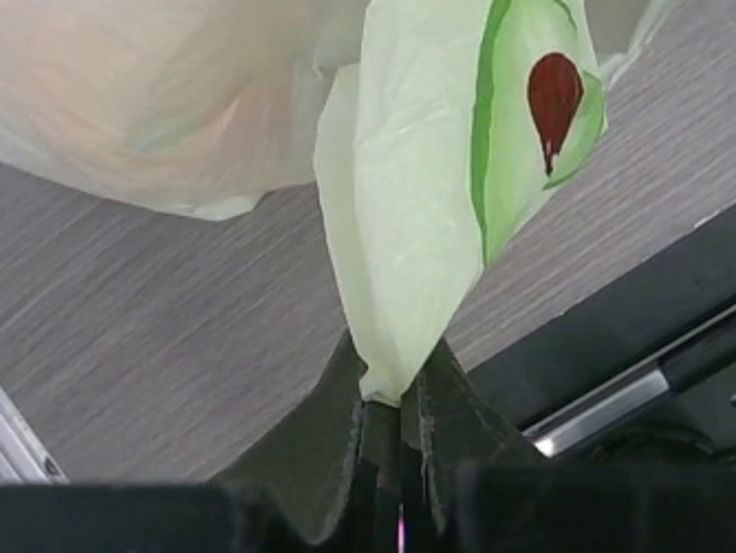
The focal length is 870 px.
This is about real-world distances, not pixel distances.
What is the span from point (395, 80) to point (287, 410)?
288mm

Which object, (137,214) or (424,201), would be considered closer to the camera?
(424,201)

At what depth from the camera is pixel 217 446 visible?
0.41 m

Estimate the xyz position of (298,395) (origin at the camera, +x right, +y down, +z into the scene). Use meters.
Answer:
(-0.030, 0.053, 0.392)

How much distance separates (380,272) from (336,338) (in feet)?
0.87

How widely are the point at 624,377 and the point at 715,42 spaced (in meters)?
0.14

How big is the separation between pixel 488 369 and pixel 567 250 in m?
0.06

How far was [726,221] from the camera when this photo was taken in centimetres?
34.6

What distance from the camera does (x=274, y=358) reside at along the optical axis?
1.282ft

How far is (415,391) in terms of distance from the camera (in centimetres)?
10.7

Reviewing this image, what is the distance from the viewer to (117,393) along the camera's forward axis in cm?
41.2

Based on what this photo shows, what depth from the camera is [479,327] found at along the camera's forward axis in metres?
0.37

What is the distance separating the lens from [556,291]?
1.169 ft

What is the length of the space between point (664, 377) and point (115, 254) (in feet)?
0.81

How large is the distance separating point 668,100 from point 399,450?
277 mm

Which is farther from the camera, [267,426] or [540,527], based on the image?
[267,426]

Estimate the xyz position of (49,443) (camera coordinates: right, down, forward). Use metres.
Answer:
(-0.152, 0.080, 0.427)

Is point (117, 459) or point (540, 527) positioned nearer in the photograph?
point (540, 527)

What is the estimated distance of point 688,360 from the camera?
1.151 feet

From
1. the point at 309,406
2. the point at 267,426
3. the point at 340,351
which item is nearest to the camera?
the point at 309,406

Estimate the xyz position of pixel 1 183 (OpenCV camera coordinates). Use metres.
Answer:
(-0.168, -0.043, 0.403)

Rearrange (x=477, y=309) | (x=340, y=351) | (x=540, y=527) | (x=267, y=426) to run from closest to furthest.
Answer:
(x=540, y=527) < (x=340, y=351) < (x=477, y=309) < (x=267, y=426)

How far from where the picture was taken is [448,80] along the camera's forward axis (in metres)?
0.13
